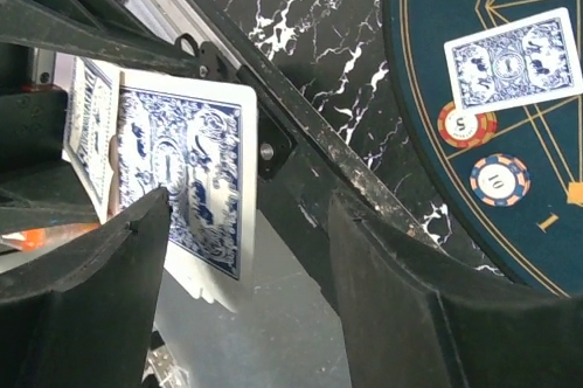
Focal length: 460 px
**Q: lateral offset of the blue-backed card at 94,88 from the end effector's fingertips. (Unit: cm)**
6.6 centimeters left

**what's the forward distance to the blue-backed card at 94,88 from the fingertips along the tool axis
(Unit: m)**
0.062 meters

